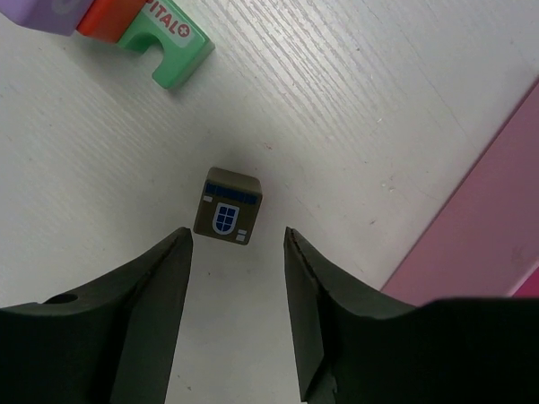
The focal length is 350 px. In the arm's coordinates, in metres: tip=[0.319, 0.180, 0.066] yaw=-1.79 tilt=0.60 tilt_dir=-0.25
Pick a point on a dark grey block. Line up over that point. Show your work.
Dark grey block: at (228, 206)
Where the gripper would land: (238, 215)
Error right in the picture ~ -0.004 m
Error up in the picture ~ 0.005 m
Picture right, in the arm's axes = (cos(yaw), sin(yaw)) = (cos(-1.79), sin(-1.79)) = (-0.217, -0.976)
Picture up, in the arm's axes = (-sin(yaw), cos(yaw)) = (0.976, -0.217)
Move = error right * picture right + error up * picture up = -0.004 * (-0.217, -0.976) + 0.005 * (0.976, -0.217) = (0.006, 0.003) m
Goal = tip + move = (0.319, 0.180) + (0.006, 0.003) = (0.325, 0.183) m
Length of the move = sqrt(0.006**2 + 0.003**2) = 0.007 m
Lined up before moving (within 0.02 m)? 0.007 < 0.02, so yes
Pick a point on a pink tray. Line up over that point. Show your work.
Pink tray: at (496, 221)
Where the gripper would land: (238, 215)
Error right in the picture ~ 0.124 m
Error up in the picture ~ 0.002 m
Picture right, in the arm's axes = (cos(yaw), sin(yaw)) = (cos(-1.79), sin(-1.79)) = (-0.217, -0.976)
Picture up, in the arm's axes = (-sin(yaw), cos(yaw)) = (0.976, -0.217)
Move = error right * picture right + error up * picture up = 0.124 * (-0.217, -0.976) + 0.002 * (0.976, -0.217) = (-0.025, -0.121) m
Goal = tip + move = (0.319, 0.180) + (-0.025, -0.121) = (0.294, 0.059) m
Length of the move = sqrt((-0.025)**2 + (-0.121)**2) = 0.124 m
Lined up before moving (within 0.02 m)? 0.124 >= 0.02, so no
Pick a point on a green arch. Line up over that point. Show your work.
Green arch: at (173, 56)
Where the gripper would land: (238, 215)
Error right in the picture ~ -0.028 m
Error up in the picture ~ 0.074 m
Picture right, in the arm's axes = (cos(yaw), sin(yaw)) = (cos(-1.79), sin(-1.79)) = (-0.217, -0.976)
Picture up, in the arm's axes = (-sin(yaw), cos(yaw)) = (0.976, -0.217)
Move = error right * picture right + error up * picture up = -0.028 * (-0.217, -0.976) + 0.074 * (0.976, -0.217) = (0.078, 0.011) m
Goal = tip + move = (0.319, 0.180) + (0.078, 0.011) = (0.397, 0.191) m
Length of the move = sqrt(0.078**2 + 0.011**2) = 0.079 m
Lined up before moving (within 0.02 m)? 0.079 >= 0.02, so no
